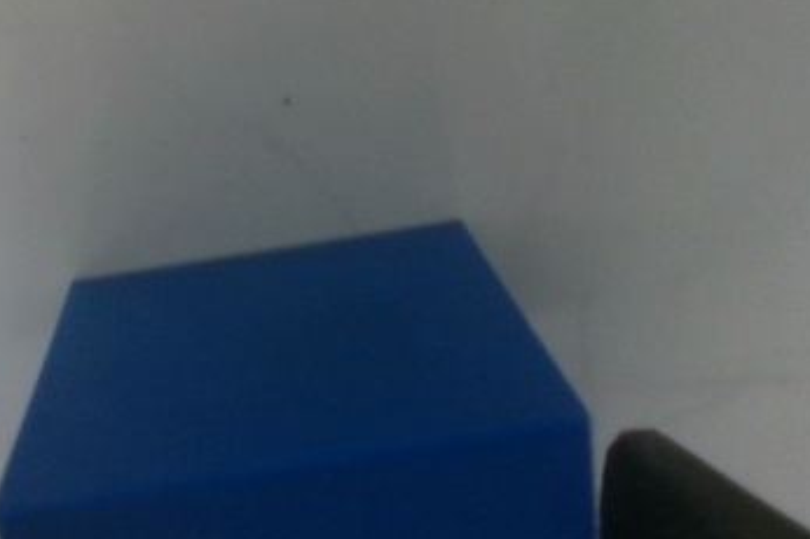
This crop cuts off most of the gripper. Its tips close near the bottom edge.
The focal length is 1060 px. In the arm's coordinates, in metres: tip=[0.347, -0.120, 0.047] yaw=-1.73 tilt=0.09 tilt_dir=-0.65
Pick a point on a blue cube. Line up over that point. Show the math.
Blue cube: pixel (298, 448)
Where the gripper would land: (307, 517)
Error right in the image ~ -0.001 m
Error up in the image ~ 0.021 m
Image right, in the arm's axes = (cos(yaw), sin(yaw)) = (cos(-1.73), sin(-1.73)) = (-0.159, -0.987)
Image up, in the arm's axes = (-sin(yaw), cos(yaw)) = (0.987, -0.159)
Move = error right * image right + error up * image up = -0.001 * (-0.159, -0.987) + 0.021 * (0.987, -0.159) = (0.021, -0.002) m
New position = tip + move = (0.347, -0.120) + (0.021, -0.002) = (0.368, -0.122) m
Length of the move = sqrt(0.021**2 + (-0.002)**2) = 0.021 m
Lined up to begin with (within 0.02 m)? 0.021 >= 0.02, so no
